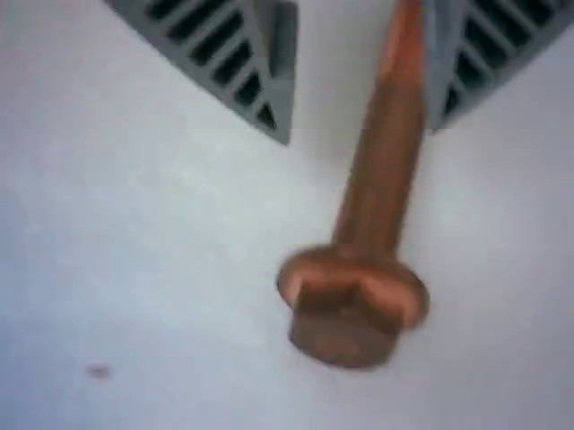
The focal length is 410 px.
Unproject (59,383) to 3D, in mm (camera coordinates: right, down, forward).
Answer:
(-106, 85, 200)

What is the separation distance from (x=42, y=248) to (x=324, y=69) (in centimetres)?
13.3

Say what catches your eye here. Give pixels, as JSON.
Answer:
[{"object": "loose bolt", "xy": [376, 220]}]

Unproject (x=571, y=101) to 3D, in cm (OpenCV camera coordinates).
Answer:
(8.8, -3.2, 12.2)

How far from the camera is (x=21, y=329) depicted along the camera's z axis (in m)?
0.188

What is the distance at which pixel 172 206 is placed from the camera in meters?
0.154

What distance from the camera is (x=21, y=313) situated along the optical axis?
18.4cm

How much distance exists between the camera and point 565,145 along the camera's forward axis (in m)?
0.127

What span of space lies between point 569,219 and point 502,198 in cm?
2.4

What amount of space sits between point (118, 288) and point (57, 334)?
4.3 centimetres

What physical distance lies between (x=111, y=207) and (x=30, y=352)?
9.4cm

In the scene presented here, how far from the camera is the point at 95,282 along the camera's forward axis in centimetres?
17.3

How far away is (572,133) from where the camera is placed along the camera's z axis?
126 millimetres

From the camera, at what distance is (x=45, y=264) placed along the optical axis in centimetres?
17.2

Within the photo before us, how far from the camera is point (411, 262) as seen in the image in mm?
150
